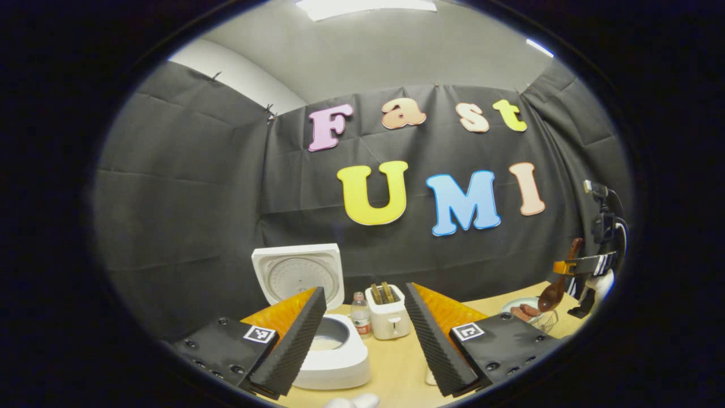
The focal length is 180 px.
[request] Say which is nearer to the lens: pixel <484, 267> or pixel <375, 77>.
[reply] Pixel <484, 267>.
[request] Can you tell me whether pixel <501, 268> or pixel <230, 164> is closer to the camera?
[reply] Pixel <501, 268>.
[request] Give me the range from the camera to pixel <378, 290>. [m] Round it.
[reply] ~0.62 metres.
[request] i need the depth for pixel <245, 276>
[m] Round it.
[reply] ~0.77 metres.
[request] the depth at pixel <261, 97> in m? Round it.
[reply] ~1.51 metres.
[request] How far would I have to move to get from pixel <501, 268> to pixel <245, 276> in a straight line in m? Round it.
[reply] ~1.35 metres.
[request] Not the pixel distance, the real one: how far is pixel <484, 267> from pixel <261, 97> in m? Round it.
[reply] ~2.66 metres.
